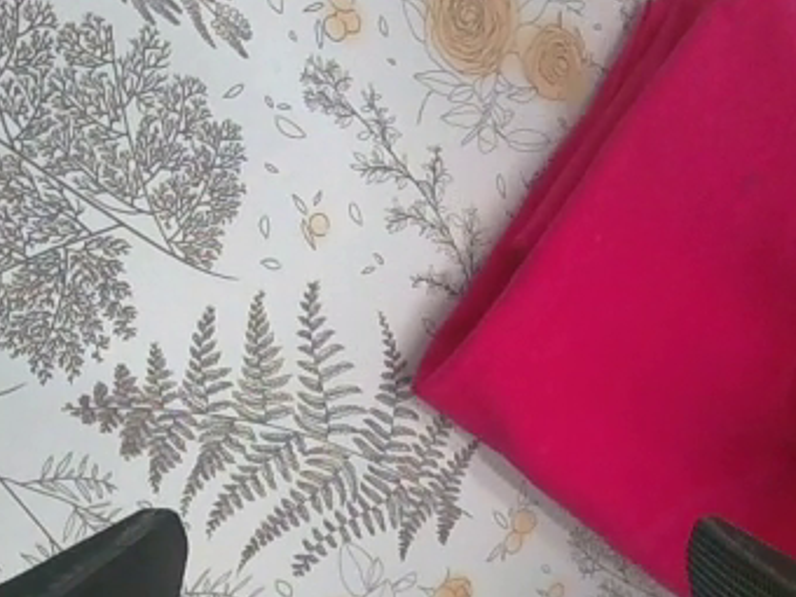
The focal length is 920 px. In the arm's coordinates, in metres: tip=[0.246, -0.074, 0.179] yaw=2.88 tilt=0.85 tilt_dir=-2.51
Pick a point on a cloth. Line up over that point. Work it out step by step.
Cloth: pixel (738, 279)
Where the gripper would land: (118, 370)
Offset right in the picture ≈ 0.260 m
Offset up in the picture ≈ 0.017 m
Picture right, in the arm's axes = (cos(yaw), sin(yaw)) = (cos(2.88), sin(2.88)) = (-0.966, 0.259)
Picture up, in the arm's axes = (-sin(yaw), cos(yaw)) = (-0.259, -0.966)
Move = offset right · picture right + offset up · picture up = 0.260 · (-0.966, 0.259) + 0.017 · (-0.259, -0.966) = (-0.256, 0.051) m
Goal = tip + move = (0.246, -0.074) + (-0.256, 0.051) = (-0.010, -0.023) m
Distance to move = √((-0.256)² + 0.051²) = 0.261 m
Lined up before moving (within 0.02 m)? 0.261 ≥ 0.02, so no
